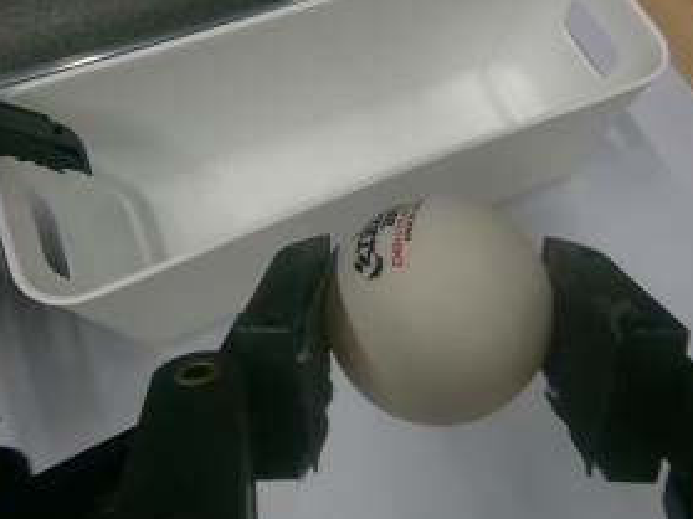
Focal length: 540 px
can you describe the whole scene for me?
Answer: a black gripper with worn-looking fingers is holding a white ball with some printing on it. behind it is an empty white plastic bin with handle holes at its ends, sitting on a pale surface. there's a dark grey area in the top left and a bit of wood-coloured surface in the top right.
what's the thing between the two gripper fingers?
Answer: it's a white ping-pong ball with black and red printing on it.
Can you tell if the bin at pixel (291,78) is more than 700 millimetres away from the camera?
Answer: Nope
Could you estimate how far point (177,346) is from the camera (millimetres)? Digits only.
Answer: 279
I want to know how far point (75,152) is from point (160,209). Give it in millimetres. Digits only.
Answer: 107
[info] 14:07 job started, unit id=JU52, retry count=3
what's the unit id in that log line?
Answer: it's JU52
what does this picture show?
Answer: a dark robot gripper is holding a white ping-pong ball in front of an empty white plastic bin.
